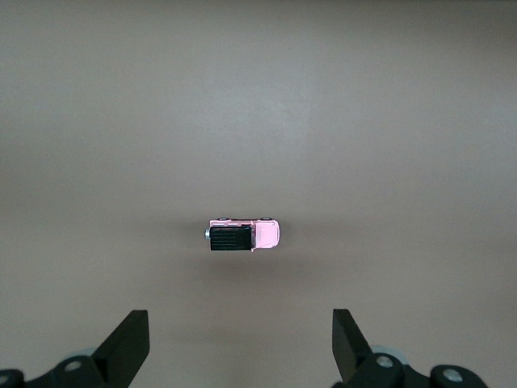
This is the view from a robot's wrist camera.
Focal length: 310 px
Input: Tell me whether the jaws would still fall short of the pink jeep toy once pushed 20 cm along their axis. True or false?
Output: True.
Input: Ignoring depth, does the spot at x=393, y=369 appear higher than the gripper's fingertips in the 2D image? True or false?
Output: False.
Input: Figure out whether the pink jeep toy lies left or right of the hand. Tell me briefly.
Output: Confirmed: left.
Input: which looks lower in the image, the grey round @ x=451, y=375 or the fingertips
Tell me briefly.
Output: In the image, the grey round @ x=451, y=375 appears lower than the fingertips.
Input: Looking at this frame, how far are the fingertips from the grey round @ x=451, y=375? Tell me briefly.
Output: approx 9.8 cm
